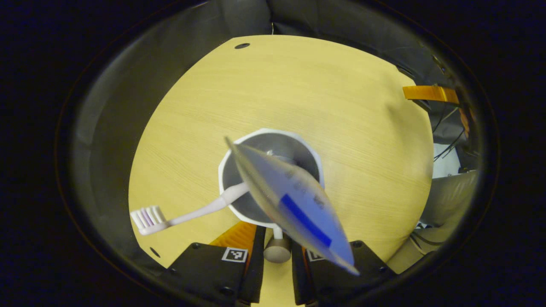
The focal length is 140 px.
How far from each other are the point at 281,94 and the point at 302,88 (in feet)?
0.146

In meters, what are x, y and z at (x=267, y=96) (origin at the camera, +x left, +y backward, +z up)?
(0.011, -0.232, 0.125)

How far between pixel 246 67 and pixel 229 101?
12.5 cm

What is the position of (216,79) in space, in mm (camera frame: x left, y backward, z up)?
(139, -260, 209)

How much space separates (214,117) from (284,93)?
0.143 metres

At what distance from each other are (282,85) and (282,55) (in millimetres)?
143

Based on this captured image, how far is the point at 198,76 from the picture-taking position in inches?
10.69

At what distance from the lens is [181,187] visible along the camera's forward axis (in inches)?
8.13

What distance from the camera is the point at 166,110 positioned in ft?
0.837

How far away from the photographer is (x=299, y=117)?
0.709ft

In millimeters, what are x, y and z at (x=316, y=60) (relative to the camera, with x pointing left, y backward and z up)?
(-111, -250, 273)

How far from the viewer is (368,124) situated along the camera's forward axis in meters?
0.199

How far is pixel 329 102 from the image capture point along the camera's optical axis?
0.708 feet

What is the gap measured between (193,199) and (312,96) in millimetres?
302

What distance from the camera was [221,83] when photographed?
254mm

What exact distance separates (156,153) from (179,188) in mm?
125

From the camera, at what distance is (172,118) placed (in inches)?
9.70

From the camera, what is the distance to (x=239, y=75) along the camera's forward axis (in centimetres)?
25.5
